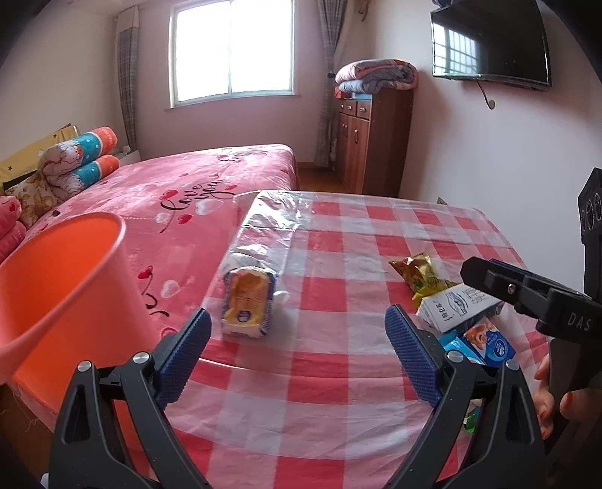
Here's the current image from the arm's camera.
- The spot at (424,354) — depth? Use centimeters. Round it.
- Around 7 centimeters.
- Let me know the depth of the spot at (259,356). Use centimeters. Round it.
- It's about 21 centimeters away.
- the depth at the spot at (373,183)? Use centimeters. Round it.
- Roughly 155 centimeters from the viewpoint.
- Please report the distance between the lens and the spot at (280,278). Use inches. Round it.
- 12 inches, roughly.
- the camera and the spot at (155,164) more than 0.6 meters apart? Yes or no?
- yes
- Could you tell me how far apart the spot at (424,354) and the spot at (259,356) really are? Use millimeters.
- approx 182 millimeters
